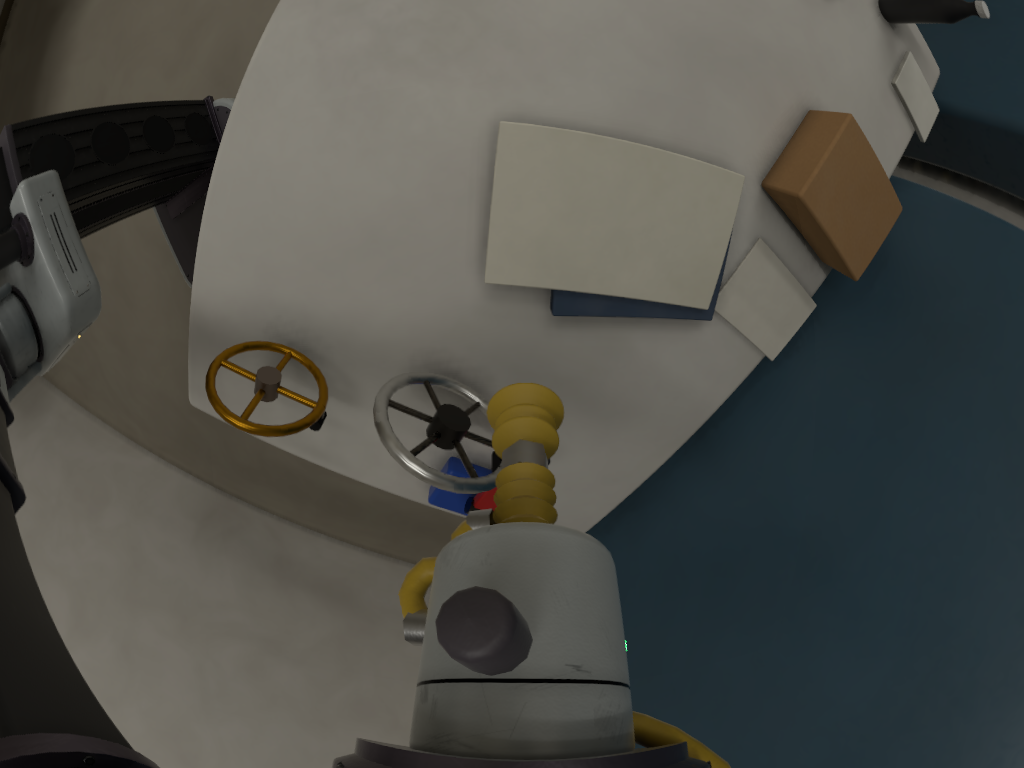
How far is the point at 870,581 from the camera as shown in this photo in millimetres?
340

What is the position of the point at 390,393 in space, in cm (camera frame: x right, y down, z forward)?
(-16.6, 1.3, 51.1)

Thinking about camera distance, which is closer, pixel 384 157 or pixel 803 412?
pixel 384 157

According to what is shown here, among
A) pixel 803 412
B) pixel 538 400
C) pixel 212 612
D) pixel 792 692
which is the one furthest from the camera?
pixel 212 612

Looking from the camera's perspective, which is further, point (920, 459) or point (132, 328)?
point (132, 328)

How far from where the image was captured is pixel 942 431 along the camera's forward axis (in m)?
0.312

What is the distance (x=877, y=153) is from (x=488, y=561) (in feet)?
2.918

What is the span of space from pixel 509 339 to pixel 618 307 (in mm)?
177

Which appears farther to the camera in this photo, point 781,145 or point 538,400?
point 781,145

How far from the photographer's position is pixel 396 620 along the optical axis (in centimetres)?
200.4

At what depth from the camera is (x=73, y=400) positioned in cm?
146.7

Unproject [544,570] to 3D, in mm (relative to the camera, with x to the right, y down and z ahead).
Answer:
(5, 32, 60)

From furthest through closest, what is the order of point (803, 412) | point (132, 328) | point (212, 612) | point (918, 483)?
1. point (212, 612)
2. point (132, 328)
3. point (803, 412)
4. point (918, 483)

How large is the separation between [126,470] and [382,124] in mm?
2698

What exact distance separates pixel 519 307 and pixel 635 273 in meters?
0.180

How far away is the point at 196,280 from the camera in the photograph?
19.67 inches

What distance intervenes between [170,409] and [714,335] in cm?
244.9

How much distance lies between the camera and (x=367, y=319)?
573mm

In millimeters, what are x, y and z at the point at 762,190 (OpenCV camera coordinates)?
(393, -304, 466)

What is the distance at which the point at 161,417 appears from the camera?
1.584 meters

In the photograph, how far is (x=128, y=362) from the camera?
1362 millimetres

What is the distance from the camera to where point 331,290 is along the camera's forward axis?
540 mm

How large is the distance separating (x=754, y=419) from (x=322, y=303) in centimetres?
83.1
